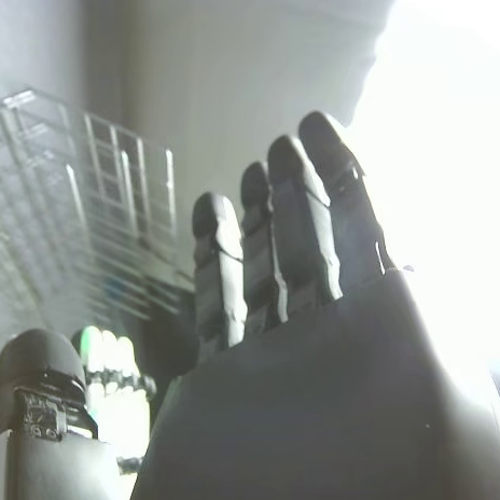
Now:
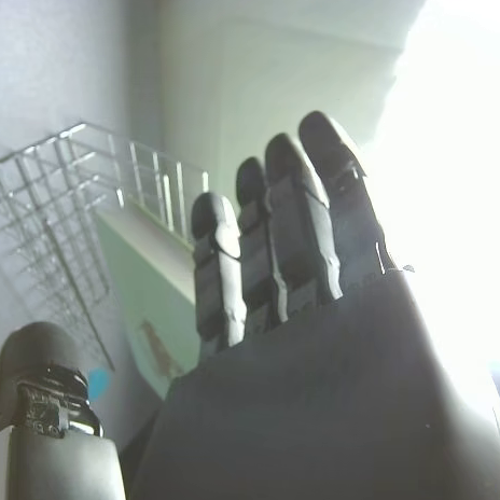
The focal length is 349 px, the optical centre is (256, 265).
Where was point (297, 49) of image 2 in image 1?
[272, 21]
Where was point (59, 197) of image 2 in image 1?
[5, 175]
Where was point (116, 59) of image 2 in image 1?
[71, 22]
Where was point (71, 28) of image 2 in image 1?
out of view
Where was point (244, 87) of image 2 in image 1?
[214, 61]
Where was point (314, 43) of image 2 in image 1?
[289, 16]
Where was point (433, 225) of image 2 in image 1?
[408, 215]
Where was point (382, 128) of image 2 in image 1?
[359, 112]
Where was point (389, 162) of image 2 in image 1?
[366, 148]
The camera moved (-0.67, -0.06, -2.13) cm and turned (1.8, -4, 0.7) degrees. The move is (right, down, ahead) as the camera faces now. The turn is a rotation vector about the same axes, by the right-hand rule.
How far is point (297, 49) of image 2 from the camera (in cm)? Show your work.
Same point in image 1: (272, 21)
Lens distortion: small
Corrected for the turn = (272, 21) rotated by (-1.8, 4, -0.7) degrees = (293, 35)
Disparity in y = 35 - 49 = -14 px
Pixels from centre = 35 - 265 = -230 px
Depth = (focal length × move down - pixels from centre × move ahead) / disparity = (349 × (-0.06) - (-230) × (-2.13)) / (-14) = (-20.94 - 489.9) / (-14) = -510.84 / (-14) = 36.5 cm
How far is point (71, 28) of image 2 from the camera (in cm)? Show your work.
Same point in image 1: out of view, so can't triangulate
Estimated depth ≈ 29.6 cm
